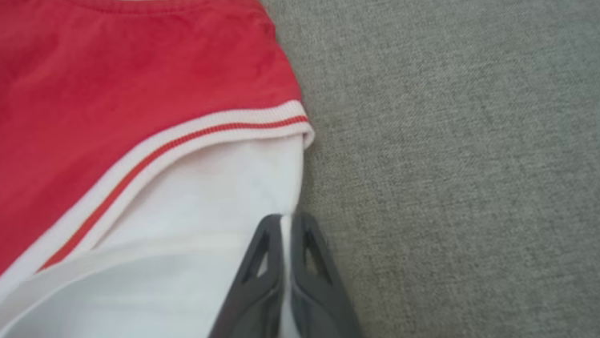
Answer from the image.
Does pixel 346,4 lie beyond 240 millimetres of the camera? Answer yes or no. no
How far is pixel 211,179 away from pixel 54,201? roughly 48 millimetres
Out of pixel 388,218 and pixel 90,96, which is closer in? pixel 388,218
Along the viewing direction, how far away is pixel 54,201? roughly 118 millimetres
